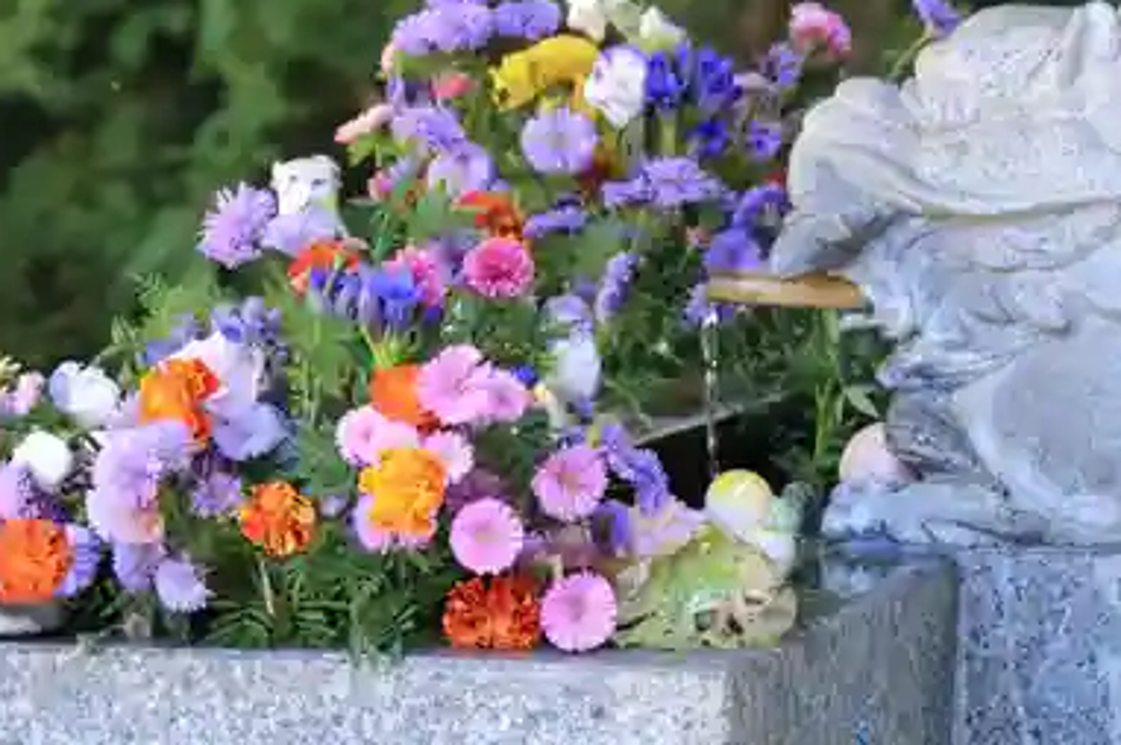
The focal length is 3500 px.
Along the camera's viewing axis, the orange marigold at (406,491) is 1.9 metres out.
